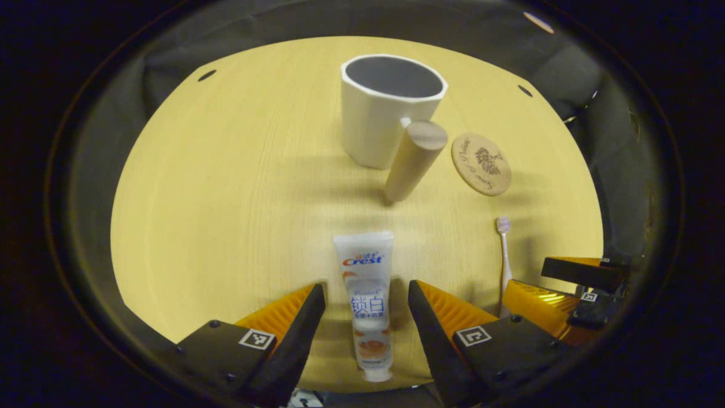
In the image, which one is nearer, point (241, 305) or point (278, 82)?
point (241, 305)

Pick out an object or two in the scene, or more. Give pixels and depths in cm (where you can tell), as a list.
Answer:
- toothpaste [367,299]
- cup [389,106]: 10.2 cm
- coaster [480,164]: 19.4 cm
- desk [217,195]: 16.5 cm

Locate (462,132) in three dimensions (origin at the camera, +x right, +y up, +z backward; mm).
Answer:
(124, 102, -206)

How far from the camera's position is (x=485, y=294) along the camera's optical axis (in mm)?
155

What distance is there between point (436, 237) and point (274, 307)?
0.484ft

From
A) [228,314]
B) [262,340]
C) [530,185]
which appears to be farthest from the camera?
[530,185]

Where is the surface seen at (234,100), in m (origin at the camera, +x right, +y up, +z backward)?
(-0.188, 0.173, -0.203)

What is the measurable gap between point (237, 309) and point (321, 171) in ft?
0.582

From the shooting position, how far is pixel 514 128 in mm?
221

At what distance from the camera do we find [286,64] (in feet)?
0.752

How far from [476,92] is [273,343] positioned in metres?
0.404

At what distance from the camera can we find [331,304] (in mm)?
146

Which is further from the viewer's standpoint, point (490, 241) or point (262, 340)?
point (490, 241)

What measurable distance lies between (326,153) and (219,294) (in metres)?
0.199

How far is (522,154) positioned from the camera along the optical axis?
20.7cm

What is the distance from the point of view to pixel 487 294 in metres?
0.155

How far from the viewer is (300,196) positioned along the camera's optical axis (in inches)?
6.66

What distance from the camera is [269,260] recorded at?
6.02 inches
